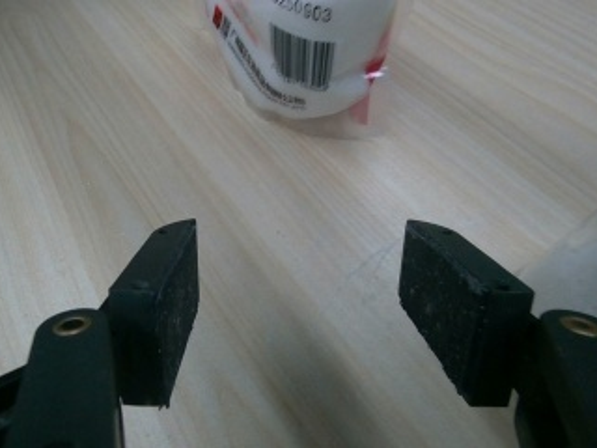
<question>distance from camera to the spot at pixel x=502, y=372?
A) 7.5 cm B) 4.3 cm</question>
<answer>A) 7.5 cm</answer>
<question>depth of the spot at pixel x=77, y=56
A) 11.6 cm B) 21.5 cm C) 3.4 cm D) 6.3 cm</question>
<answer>B) 21.5 cm</answer>
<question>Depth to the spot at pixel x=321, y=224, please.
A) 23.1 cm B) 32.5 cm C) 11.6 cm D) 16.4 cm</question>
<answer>D) 16.4 cm</answer>
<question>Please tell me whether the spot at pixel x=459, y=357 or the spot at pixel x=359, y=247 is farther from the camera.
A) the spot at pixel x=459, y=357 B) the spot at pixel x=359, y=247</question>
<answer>B) the spot at pixel x=359, y=247</answer>
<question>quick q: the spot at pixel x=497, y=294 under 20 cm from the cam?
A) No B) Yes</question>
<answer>B) Yes</answer>
